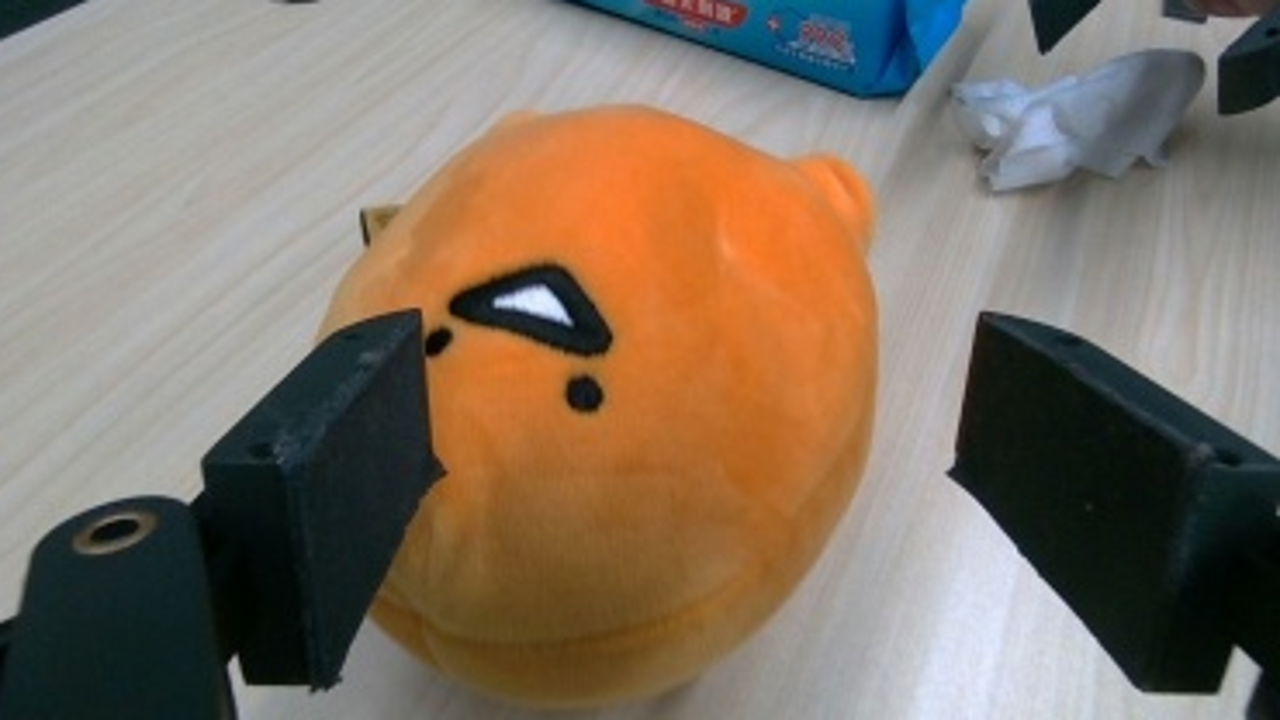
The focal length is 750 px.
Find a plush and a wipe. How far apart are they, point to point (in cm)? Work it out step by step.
Plush: pixel (627, 264), depth ≈ 13.0 cm
Wipe: pixel (1094, 122), depth ≈ 29.6 cm
Difference in the image plane ≈ 19.6 cm
Depth difference = 29.6 − 13.0 = 16.6 cm
Total distance = √(difference in the image plane² + depth difference²) = √(19.6² + 16.6²) = 25.7 cm
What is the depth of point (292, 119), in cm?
33.1
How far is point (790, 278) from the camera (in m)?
0.146
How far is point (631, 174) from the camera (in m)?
0.143
